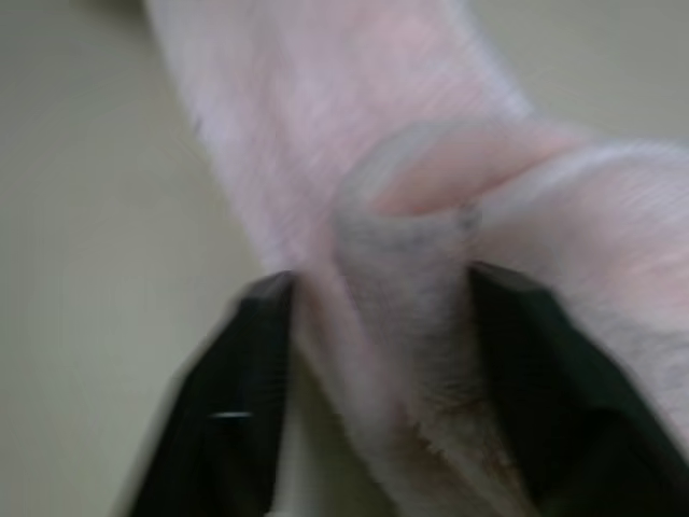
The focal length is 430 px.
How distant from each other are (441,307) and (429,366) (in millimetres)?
13

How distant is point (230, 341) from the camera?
2.84 inches

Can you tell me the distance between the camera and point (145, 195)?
0.120 metres

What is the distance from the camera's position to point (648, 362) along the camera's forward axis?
8.3cm

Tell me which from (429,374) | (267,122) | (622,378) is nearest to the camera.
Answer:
(622,378)

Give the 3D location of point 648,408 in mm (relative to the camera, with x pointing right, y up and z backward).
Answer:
(46, -22, -62)

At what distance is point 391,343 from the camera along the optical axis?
0.302 ft

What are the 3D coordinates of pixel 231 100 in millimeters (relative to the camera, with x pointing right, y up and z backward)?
(-32, 48, -128)

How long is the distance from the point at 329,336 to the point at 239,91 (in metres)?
0.080

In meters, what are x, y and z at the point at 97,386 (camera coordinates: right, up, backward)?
(-0.058, -0.031, -0.101)

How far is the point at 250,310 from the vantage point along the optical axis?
0.255 feet

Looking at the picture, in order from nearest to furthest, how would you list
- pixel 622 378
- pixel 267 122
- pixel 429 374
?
pixel 622 378
pixel 429 374
pixel 267 122

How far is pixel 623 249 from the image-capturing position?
9.1 centimetres

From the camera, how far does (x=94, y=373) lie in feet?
0.335

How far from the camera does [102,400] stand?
9.9cm

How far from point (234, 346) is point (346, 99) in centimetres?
8.4

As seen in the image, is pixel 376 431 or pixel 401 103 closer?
pixel 376 431

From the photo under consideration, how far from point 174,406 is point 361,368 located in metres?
0.041

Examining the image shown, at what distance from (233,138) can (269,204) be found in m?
0.026

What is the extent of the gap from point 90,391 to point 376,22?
13.4 cm

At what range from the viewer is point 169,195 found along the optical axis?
0.120 m

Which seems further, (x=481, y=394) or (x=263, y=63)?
(x=263, y=63)

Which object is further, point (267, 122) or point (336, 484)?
point (267, 122)
